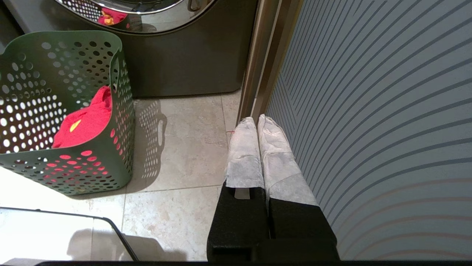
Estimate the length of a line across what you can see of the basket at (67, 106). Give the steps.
True span: about 47.8 cm
Edge pixels: (67, 31), (67, 195)
Span in pixels = 195 - 31 = 164 px
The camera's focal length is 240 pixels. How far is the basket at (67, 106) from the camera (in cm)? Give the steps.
Distance from the camera = focal length * true span / span in pixels = 240 * 47.8 / 164 = 70.0 cm
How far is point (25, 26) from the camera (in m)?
0.70
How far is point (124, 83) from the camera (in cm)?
69.0
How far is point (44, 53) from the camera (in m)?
0.70
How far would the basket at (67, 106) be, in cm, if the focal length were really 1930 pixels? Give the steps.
Distance from the camera = focal length * true span / span in pixels = 1930 * 47.8 / 164 = 562.5 cm
